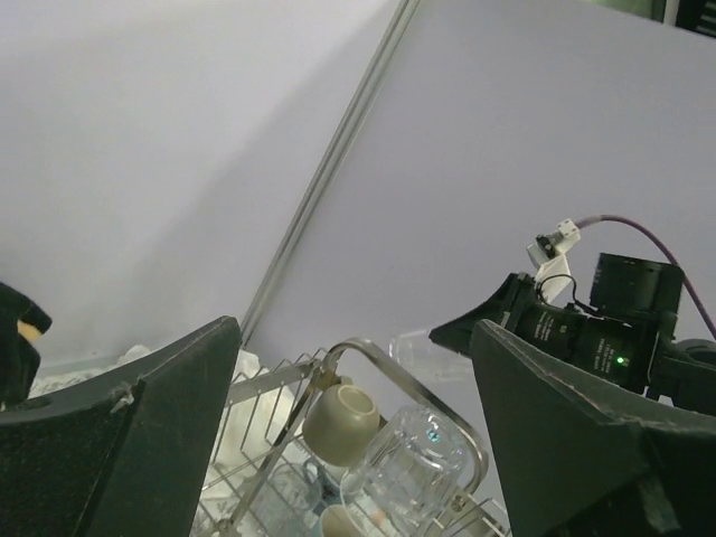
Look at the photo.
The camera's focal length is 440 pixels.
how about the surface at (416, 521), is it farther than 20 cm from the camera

yes

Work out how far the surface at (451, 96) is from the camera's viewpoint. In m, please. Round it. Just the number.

0.82

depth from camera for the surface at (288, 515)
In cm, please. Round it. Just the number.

72

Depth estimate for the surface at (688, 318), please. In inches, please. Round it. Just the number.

25

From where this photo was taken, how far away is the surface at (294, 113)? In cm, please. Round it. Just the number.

83

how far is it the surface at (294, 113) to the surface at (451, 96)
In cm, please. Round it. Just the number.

30

